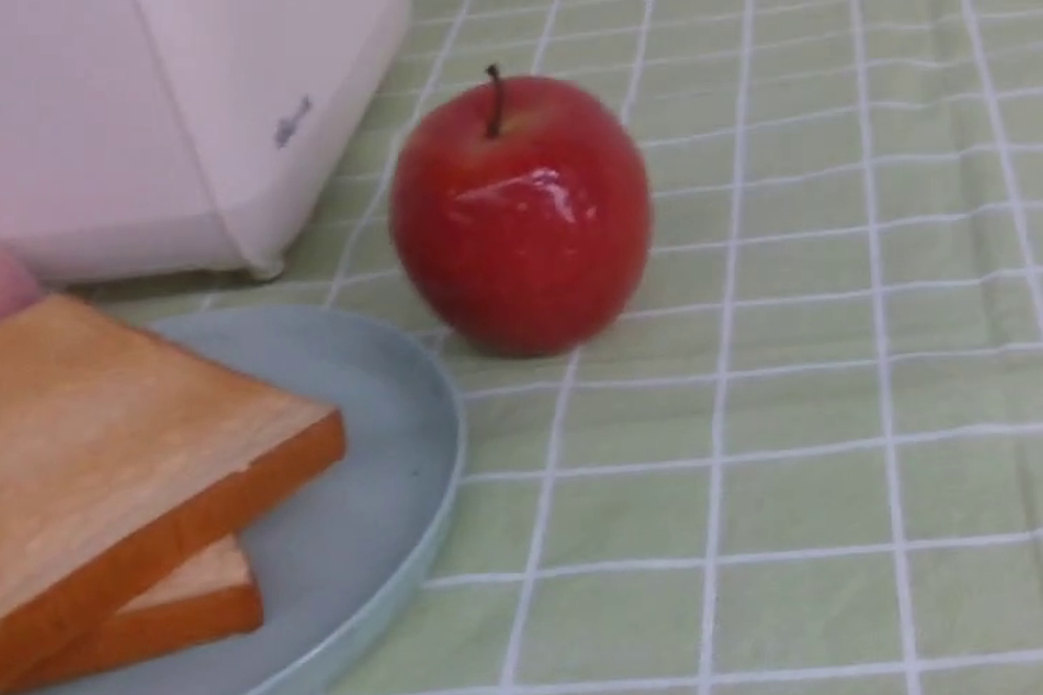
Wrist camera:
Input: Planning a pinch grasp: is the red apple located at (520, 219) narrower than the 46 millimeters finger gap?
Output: no
